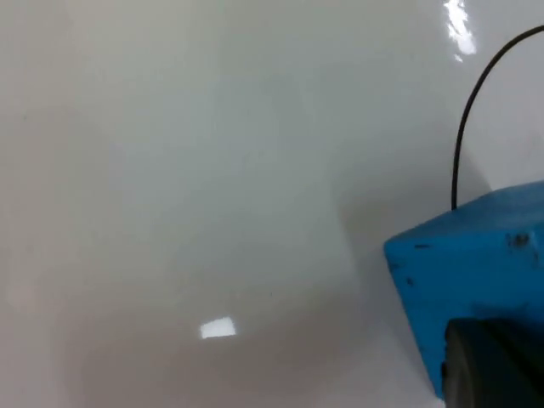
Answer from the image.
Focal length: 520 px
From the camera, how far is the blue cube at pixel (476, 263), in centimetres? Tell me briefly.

Looking through the camera, the blue cube at pixel (476, 263) is about 11.8 centimetres away.

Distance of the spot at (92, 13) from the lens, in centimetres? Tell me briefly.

Looking through the camera, the spot at (92, 13) is about 13.2 centimetres away.

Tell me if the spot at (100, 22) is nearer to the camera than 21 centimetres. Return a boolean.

true

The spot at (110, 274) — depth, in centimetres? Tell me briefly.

The range from the camera to the spot at (110, 274) is 12.5 centimetres.

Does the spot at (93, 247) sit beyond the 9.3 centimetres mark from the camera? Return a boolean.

true

